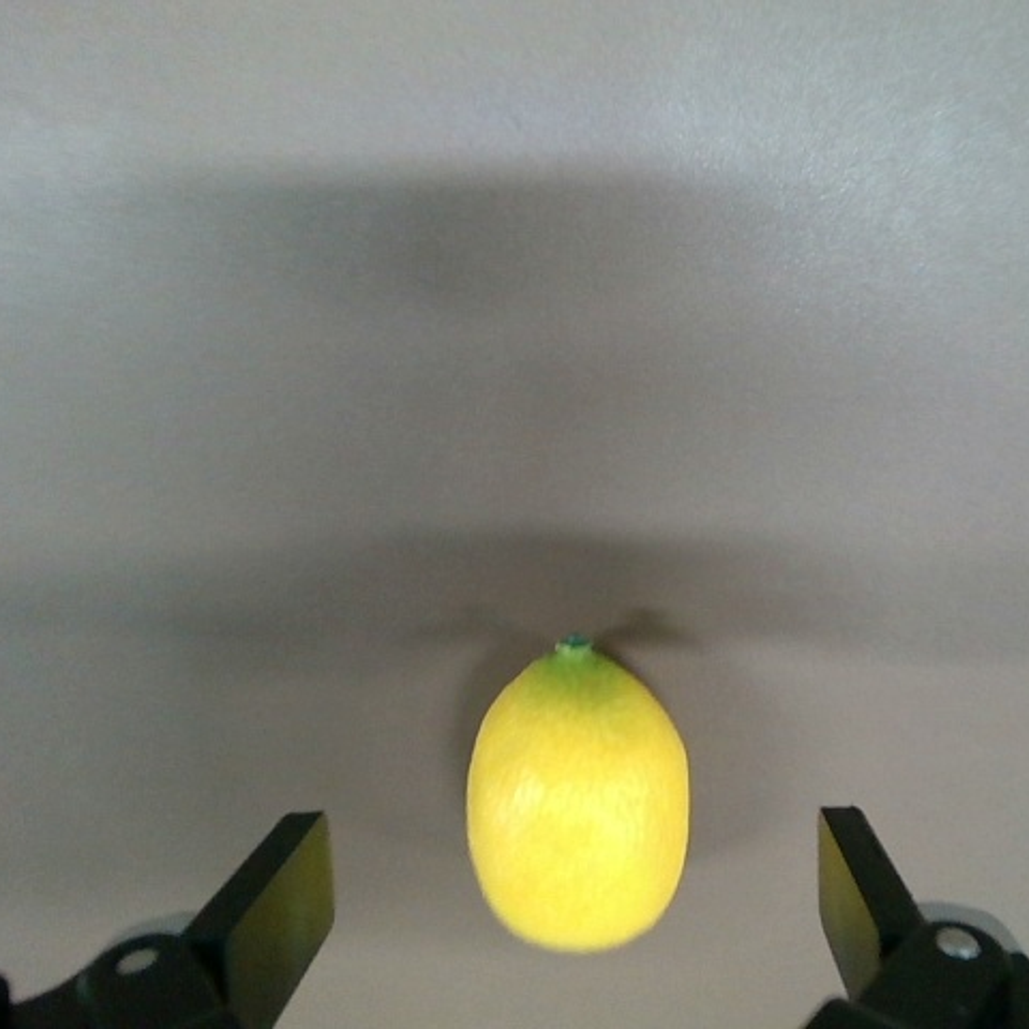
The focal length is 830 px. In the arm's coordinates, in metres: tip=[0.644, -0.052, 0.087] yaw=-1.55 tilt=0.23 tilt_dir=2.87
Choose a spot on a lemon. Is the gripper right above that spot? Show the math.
Lemon: pixel (575, 813)
Where the gripper would land: (610, 624)
Offset right in the picture ~ -0.006 m
Offset up in the picture ~ -0.029 m
Picture right, in the arm's axes = (cos(yaw), sin(yaw)) = (cos(-1.55), sin(-1.55)) = (0.021, -1.000)
Picture up, in the arm's axes = (-sin(yaw), cos(yaw)) = (1.000, 0.021)
Move = offset right * picture right + offset up * picture up = -0.006 * (0.021, -1.000) + (-0.029) * (1.000, 0.021) = (-0.029, 0.005) m
New position = tip + move = (0.644, -0.052) + (-0.029, 0.005) = (0.615, -0.047) m
Distance to move = sqrt((-0.029)**2 + 0.005**2) = 0.029 m
Lined up (within 0.02 m)? 0.029 >= 0.02, so no
